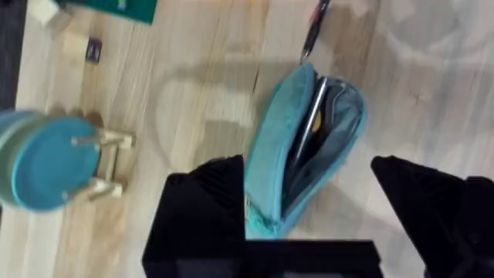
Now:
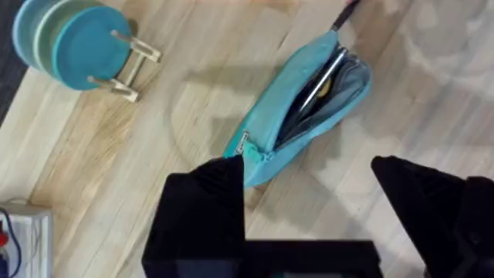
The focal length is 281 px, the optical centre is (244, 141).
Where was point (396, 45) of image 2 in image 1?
[379, 47]
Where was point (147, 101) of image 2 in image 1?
[134, 189]
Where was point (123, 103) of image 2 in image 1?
[110, 201]
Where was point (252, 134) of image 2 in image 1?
[254, 200]
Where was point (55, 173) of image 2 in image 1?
out of view
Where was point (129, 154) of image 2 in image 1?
[133, 247]
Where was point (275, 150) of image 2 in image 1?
[283, 217]
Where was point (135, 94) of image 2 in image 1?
[119, 187]
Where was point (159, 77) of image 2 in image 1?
[139, 160]
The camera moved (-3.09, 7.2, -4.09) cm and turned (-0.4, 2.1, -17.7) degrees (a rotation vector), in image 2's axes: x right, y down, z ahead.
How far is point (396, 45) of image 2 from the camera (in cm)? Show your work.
Match in image 1: (379, 47)
Lens distortion: small
With the camera's turn undone = (379, 47) rotated by (0.4, -2.1, 17.7) degrees = (389, 90)
Parallax in y = 90 - 45 = 45 px
Pixels from centre = 90 - 141 = -51 px
Depth = (focal length * move down - pixels from centre * move ahead) / parallax = (281 * 7.2 - (-51) * (-4.09)) / 45 = (2023.2 - 208.59) / 45 = 1814.61 / 45 = 40.3 cm
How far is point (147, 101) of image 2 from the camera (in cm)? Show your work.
Match in image 1: (134, 189)
Lens distortion: small
With the camera's turn undone = (134, 189) rotated by (0.4, -2.1, 17.7) degrees = (113, 150)
Parallax in y = 150 - 101 = 49 px
Pixels from centre = 150 - 141 = 9 px
Depth = (focal length * move down - pixels from centre * move ahead) / parallax = (281 * 7.2 - 9 * (-4.09)) / 49 = (2023.2 - (-36.81)) / 49 = 2060.01 / 49 = 42.0 cm
